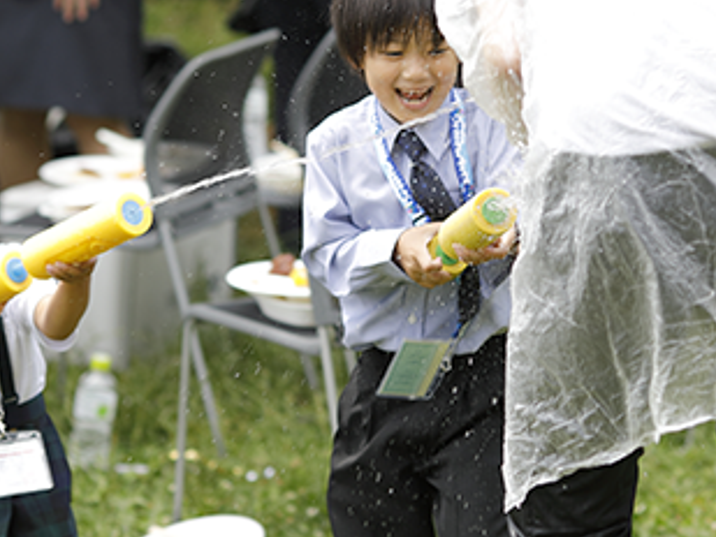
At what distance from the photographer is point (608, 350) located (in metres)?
4.18

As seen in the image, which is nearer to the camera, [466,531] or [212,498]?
[466,531]

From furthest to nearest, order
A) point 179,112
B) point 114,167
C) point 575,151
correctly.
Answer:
point 114,167 > point 179,112 > point 575,151

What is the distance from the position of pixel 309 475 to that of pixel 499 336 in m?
3.04

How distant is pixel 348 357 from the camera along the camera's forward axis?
27.6 feet

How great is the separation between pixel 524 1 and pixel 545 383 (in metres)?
0.48

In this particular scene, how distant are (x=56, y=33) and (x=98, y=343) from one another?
44.1 inches

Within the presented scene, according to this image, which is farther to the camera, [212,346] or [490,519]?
[212,346]

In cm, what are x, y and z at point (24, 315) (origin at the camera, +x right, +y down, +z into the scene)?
(-49, 7, 496)

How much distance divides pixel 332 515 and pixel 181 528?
2507 millimetres

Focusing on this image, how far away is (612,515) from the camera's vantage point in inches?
172

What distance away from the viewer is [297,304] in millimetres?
7067

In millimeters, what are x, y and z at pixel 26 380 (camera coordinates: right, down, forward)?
(-498, 169, 5071)

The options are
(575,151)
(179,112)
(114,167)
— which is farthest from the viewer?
(114,167)

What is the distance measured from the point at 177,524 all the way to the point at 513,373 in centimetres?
345

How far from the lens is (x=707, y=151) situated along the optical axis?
13.1 ft

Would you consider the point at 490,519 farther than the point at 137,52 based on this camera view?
No

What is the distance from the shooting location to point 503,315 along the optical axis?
4.84 meters

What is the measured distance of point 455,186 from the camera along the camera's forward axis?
15.8ft

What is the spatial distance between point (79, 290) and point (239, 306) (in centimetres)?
279

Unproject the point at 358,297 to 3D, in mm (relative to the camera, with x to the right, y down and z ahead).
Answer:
(0, 42, 4903)

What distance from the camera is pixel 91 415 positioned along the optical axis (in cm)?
855

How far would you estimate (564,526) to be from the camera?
4.33 metres
